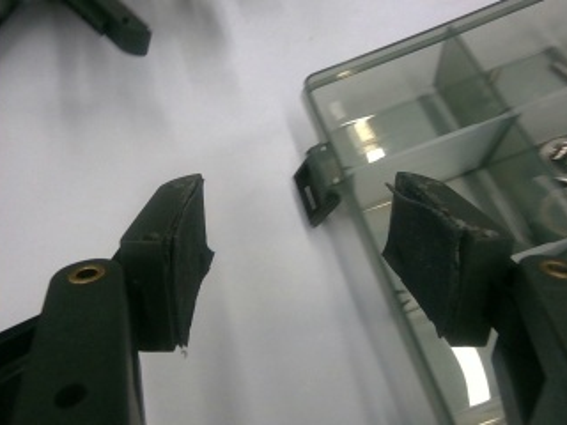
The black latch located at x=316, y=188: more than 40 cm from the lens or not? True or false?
false
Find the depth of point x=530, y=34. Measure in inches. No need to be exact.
The depth is 7 in.
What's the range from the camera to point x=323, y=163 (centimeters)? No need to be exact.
The depth is 15 cm.
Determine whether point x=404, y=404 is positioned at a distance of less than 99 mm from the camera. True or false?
false
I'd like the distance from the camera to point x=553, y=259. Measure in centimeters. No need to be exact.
Approximately 7 cm.
